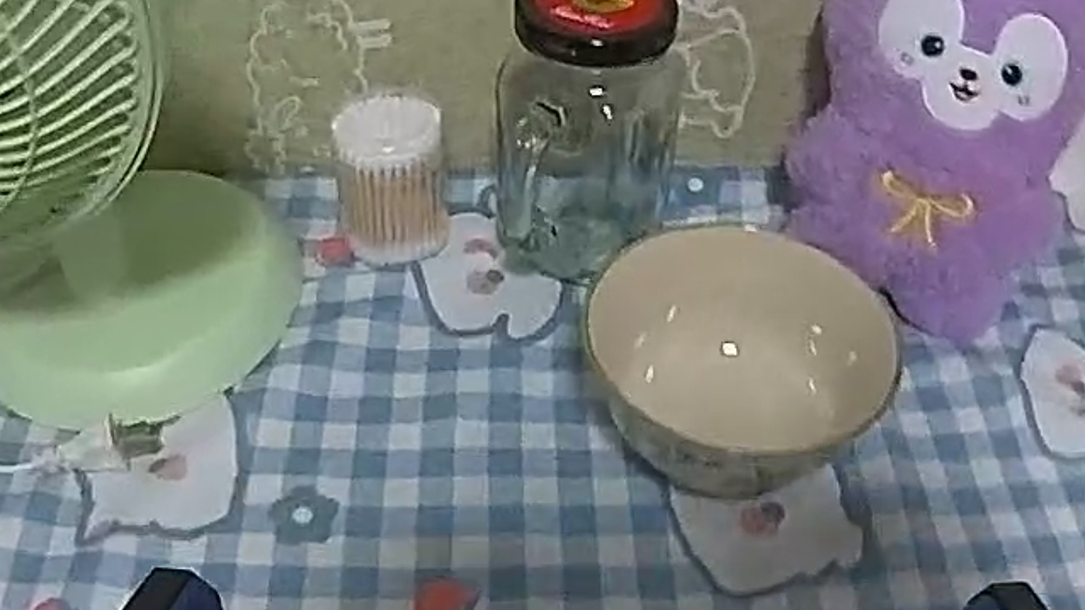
compared to the cotton swab tub at (386, 172), the cream bowl at (742, 361) is more to the right in this shot.
The vertical direction in the picture that takes the cream bowl at (742, 361) to the cotton swab tub at (386, 172) is up.
For the purple plush to be centred across the width of the image, it must move to the left.
